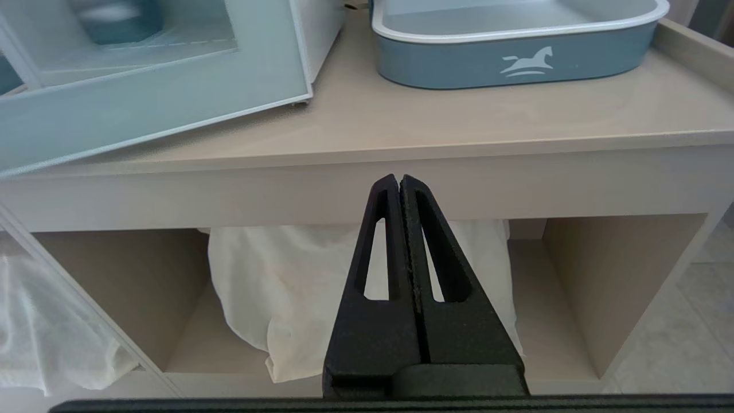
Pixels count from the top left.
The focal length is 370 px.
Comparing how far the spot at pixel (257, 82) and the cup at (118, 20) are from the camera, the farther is the cup at (118, 20).
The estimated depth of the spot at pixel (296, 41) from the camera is 15in.
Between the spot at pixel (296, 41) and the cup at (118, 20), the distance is 12in.
